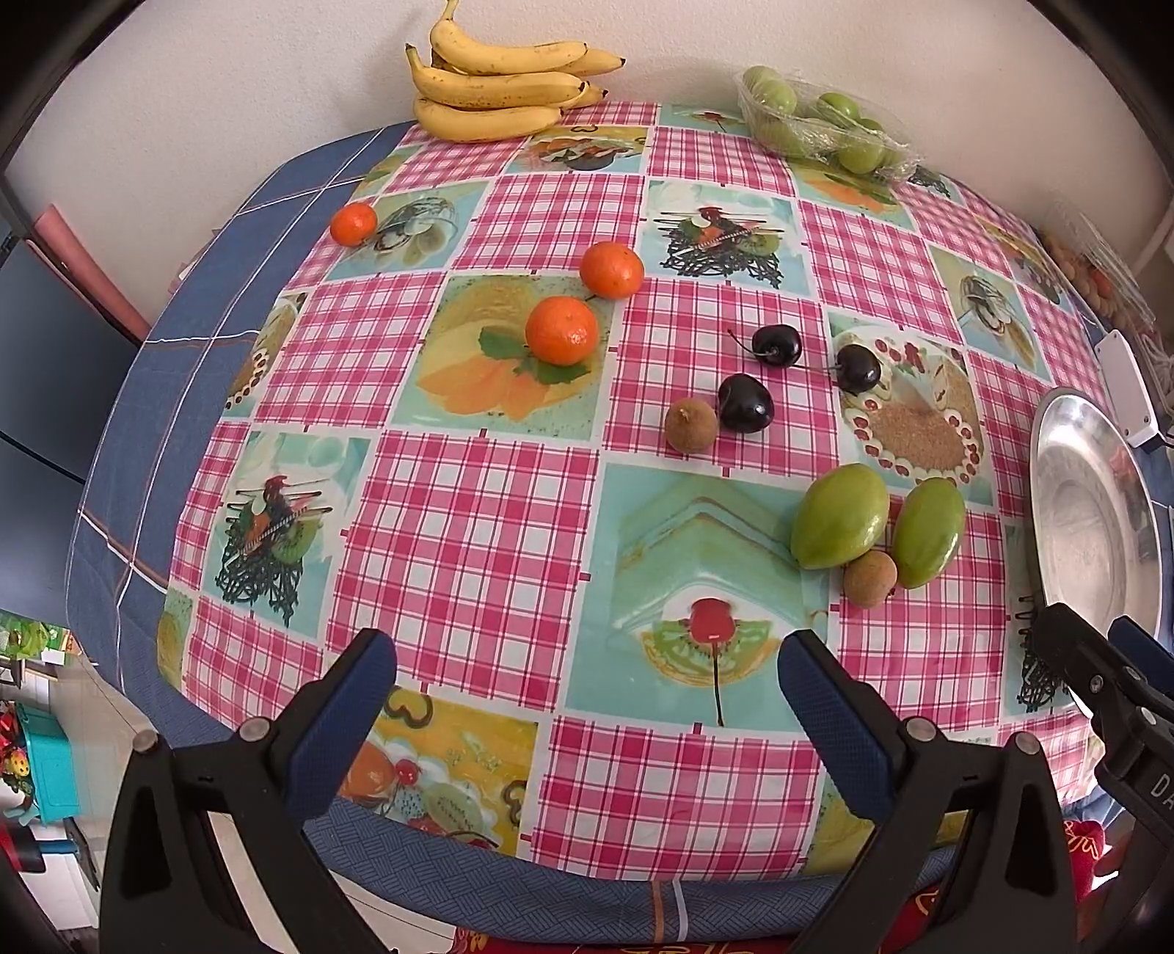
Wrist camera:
Which way the small orange at (560, 326) moves to reach the green fruit at (841, 518), left or right in the image: right.
In image terms, the vertical direction the small orange at (560, 326) must move to reach the green fruit at (841, 518) is down.
